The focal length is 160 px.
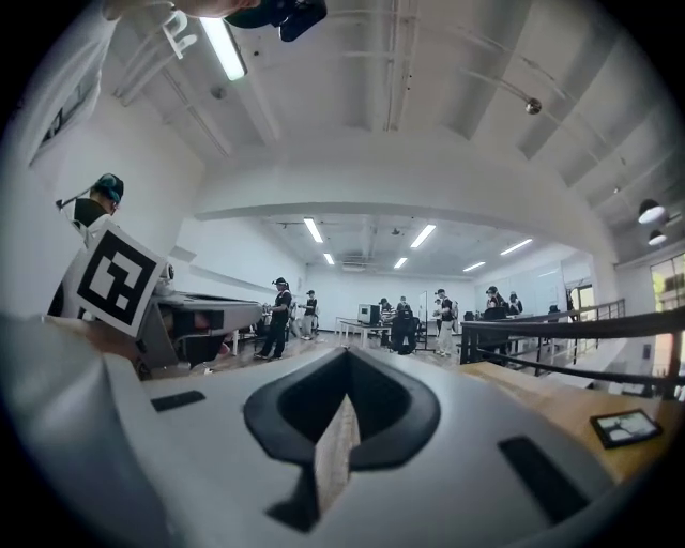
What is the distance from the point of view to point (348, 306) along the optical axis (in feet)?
16.388

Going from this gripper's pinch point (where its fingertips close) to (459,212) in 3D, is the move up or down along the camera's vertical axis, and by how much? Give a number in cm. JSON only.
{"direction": "up", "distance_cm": 66.8}

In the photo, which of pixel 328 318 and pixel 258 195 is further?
pixel 328 318

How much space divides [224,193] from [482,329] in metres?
3.174

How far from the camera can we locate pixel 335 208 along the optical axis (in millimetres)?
1640

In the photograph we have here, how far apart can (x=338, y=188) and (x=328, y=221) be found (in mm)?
2451

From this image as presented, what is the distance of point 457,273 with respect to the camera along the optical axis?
189.88 inches

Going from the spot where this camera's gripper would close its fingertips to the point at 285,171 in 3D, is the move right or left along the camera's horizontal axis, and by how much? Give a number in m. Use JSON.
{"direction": "left", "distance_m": 0.727}

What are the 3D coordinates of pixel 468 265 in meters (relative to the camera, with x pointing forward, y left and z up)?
(4.675, -4.046, 0.141)

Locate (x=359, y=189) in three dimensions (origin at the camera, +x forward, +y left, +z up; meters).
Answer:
(1.555, -0.122, 0.822)

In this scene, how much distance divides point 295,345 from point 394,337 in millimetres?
2386

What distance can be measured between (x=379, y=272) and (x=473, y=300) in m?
3.416

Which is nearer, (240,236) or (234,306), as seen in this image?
(234,306)

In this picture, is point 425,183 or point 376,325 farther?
point 376,325

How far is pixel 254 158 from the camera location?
179.1 cm

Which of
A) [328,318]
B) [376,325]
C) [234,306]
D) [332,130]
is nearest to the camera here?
[234,306]

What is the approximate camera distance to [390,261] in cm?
509.5

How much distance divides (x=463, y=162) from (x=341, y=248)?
4.232m

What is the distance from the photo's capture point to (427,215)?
1.617 metres

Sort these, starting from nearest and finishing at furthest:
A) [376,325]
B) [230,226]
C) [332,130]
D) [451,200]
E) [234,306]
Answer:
[234,306]
[451,200]
[332,130]
[230,226]
[376,325]

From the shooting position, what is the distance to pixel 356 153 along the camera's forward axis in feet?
5.434

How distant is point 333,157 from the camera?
5.467 feet

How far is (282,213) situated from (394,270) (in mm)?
4105

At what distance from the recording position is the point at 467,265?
185.51 inches

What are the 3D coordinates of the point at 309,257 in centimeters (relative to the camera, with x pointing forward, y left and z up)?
(533.6, 125.0, 43.0)

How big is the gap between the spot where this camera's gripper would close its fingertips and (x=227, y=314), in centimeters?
13.2

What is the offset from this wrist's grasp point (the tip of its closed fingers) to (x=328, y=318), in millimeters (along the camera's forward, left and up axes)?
(4854, 594, -1470)
